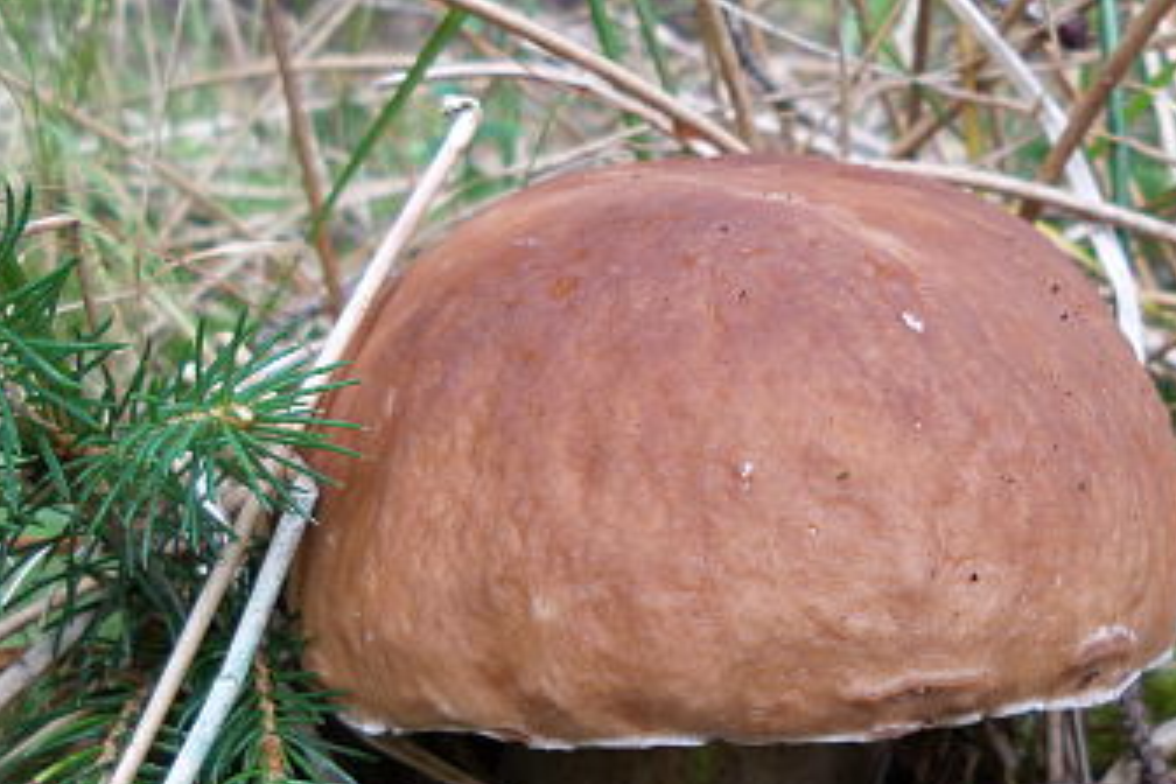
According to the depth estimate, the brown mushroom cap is 0.194 m from the camera.
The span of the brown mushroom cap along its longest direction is 0.098 m.
